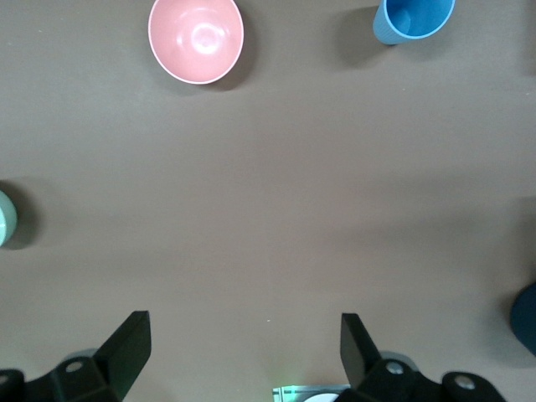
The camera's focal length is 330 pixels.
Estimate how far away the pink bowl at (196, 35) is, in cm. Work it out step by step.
Real span ≈ 13.4 cm
Edge pixels: (150, 41), (242, 41)
Apparent span = 242 - 150 = 92 px
Distance = focal length * real span / apparent span = 330 * 13.4 / 92 = 48.1 cm
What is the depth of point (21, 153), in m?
0.571
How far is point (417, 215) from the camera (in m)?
0.560
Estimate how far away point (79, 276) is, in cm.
62.9
